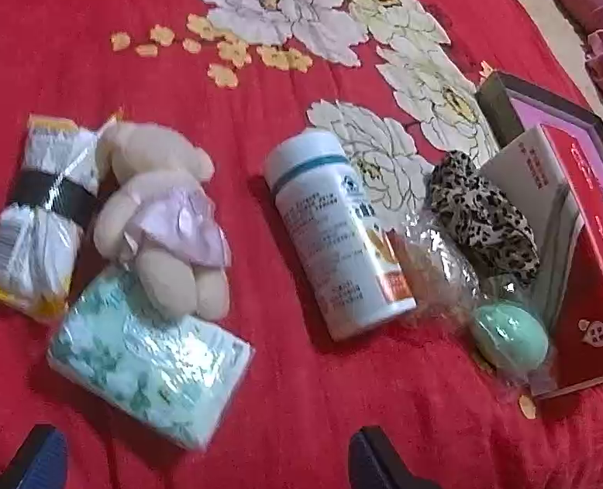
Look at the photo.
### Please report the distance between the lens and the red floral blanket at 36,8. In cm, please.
approx. 28.4 centimetres

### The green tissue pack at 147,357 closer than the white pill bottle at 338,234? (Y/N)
Y

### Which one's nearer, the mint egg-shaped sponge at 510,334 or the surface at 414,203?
the mint egg-shaped sponge at 510,334

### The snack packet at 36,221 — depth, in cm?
approx. 18.7 centimetres

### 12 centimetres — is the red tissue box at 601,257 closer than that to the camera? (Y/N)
N

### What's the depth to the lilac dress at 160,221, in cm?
approx. 18.8 centimetres

